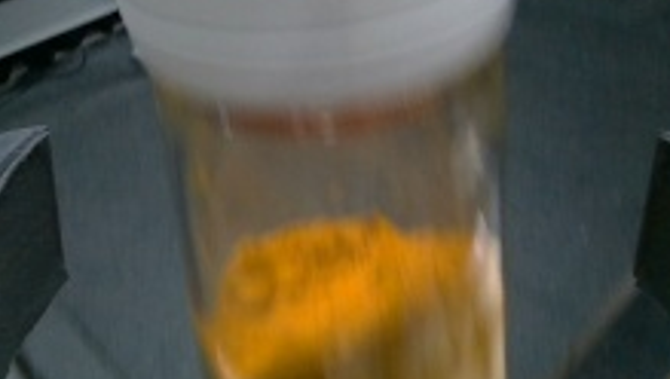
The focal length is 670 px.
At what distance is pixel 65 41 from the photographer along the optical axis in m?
2.224

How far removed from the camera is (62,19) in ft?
6.230

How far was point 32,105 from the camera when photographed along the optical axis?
79.41 inches

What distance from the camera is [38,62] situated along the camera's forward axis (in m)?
2.175

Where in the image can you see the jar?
(335, 218)
